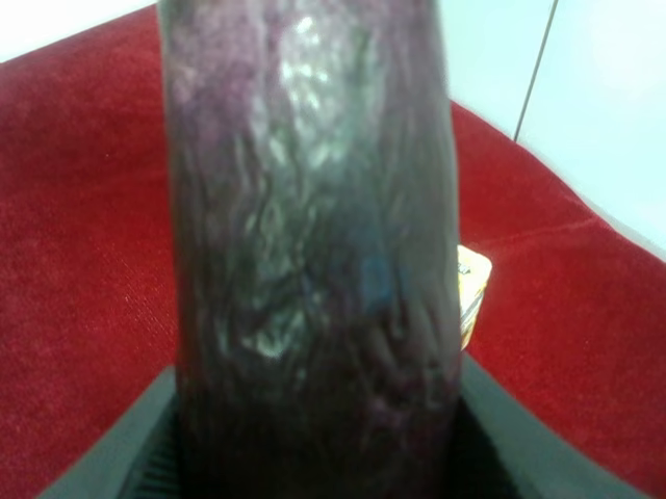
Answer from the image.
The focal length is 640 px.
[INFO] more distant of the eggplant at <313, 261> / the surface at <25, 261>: The surface at <25, 261>.
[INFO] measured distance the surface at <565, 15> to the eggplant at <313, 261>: 43 centimeters.
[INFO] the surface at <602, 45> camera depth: 43 centimeters.
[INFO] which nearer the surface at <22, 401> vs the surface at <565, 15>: The surface at <22, 401>.
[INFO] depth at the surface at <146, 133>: 53 centimeters.
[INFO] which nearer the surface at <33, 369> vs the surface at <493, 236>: The surface at <33, 369>.
